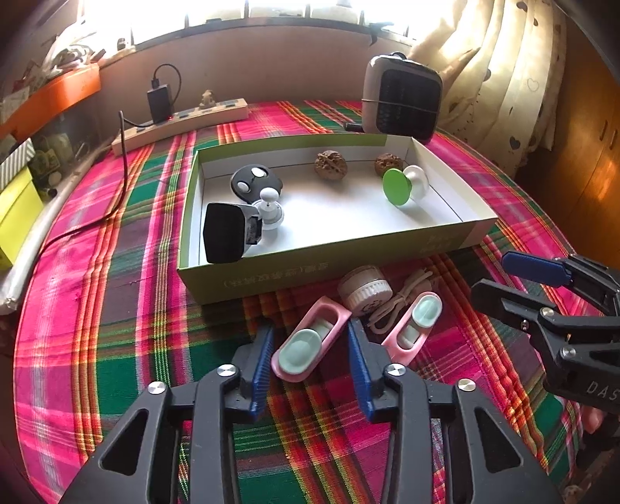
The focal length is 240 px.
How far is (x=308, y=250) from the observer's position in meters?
0.12

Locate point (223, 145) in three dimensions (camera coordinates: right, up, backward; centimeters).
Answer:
(-8.0, 11.0, -19.3)

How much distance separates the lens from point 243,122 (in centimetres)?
33.0

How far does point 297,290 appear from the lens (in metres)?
0.14

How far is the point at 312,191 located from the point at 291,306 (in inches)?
4.45

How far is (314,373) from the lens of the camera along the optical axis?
115 millimetres

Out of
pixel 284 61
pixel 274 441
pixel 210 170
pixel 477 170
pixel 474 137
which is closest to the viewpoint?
pixel 274 441

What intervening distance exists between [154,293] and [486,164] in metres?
0.52

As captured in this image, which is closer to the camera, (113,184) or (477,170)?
(113,184)

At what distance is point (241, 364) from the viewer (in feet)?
0.27

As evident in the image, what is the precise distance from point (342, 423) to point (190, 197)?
16.8 centimetres

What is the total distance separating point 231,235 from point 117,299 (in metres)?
0.12

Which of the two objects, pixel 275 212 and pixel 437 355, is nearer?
pixel 437 355

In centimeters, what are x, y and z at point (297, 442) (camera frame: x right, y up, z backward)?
(-0.6, -8.6, -9.1)

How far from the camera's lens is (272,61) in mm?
395

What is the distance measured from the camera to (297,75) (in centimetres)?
43.2

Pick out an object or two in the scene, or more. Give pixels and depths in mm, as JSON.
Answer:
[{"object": "green-and-white spool", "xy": [403, 185], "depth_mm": 185}, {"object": "power strip", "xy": [182, 124], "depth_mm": 305}, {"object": "open green-and-white box", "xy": [271, 271], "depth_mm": 125}, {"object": "small heater", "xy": [403, 97], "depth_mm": 245}, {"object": "cream round cap", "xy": [364, 291], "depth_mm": 120}, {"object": "black key fob", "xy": [252, 180], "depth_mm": 180}]

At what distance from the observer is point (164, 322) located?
124 millimetres
